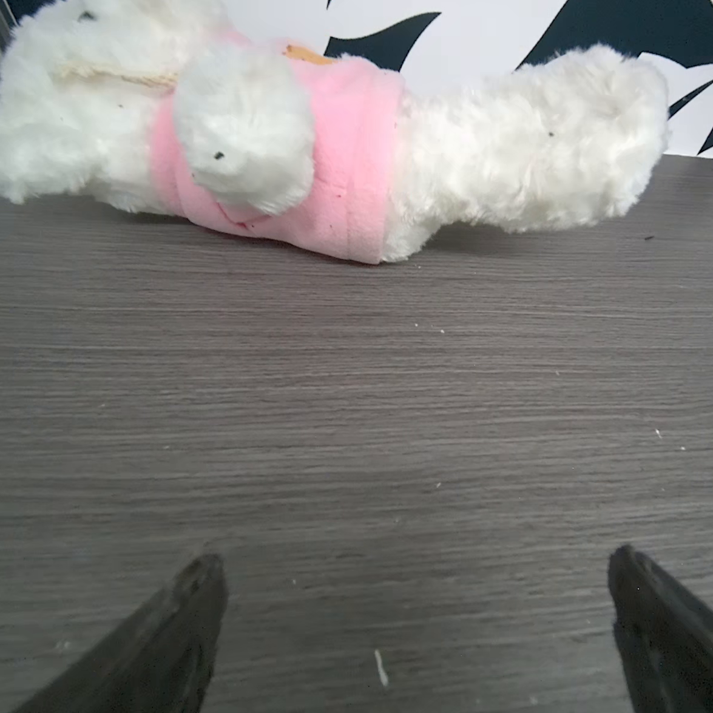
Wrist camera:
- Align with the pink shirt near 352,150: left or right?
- Aligning the TCP with the pink shirt near 352,150 requires a shift to the left.
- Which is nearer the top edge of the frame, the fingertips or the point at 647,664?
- The fingertips are closer to the top edge than the point at 647,664.
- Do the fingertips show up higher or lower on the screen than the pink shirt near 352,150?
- The fingertips are lower in the image.
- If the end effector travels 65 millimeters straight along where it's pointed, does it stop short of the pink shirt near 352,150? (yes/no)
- Yes
